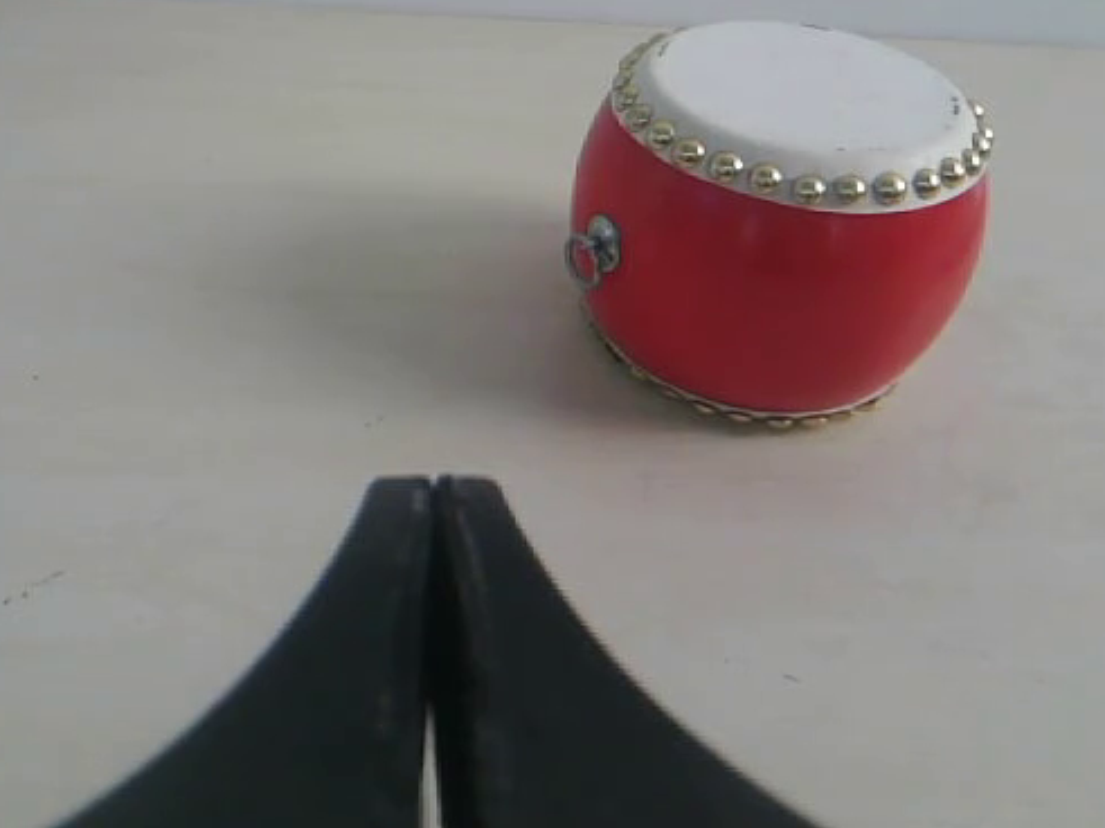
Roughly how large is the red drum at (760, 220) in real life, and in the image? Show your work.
True span ≈ 13.1 cm
Opposite edges: (575, 190), (977, 257)
Apparent span = √((977 − 575)² + (257 − 190)²) = 408 px
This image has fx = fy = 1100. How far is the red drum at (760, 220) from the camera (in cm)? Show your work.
Depth = focal length × true span / apparent span = 1100 × 13.1 / 408 = 35.3 cm
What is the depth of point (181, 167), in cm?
52.4
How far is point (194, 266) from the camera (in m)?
0.458
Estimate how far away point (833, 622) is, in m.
0.327
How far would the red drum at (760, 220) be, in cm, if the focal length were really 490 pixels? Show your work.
Depth = focal length × true span / apparent span = 490 × 13.1 / 408 = 15.7 cm
